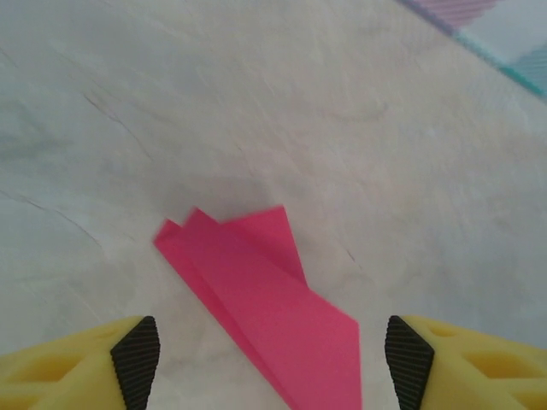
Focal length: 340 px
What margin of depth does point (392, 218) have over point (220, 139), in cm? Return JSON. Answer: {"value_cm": 5.0}
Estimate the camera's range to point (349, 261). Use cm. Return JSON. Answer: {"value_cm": 23.8}
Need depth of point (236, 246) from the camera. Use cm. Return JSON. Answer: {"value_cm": 19.6}
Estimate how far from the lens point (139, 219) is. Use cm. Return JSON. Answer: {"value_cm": 18.4}
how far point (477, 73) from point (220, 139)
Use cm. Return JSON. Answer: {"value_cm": 31.6}
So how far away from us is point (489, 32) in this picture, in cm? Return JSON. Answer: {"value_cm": 36.6}
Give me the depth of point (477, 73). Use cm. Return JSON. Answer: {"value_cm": 36.3}
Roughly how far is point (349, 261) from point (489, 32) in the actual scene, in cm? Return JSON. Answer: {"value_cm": 32.2}
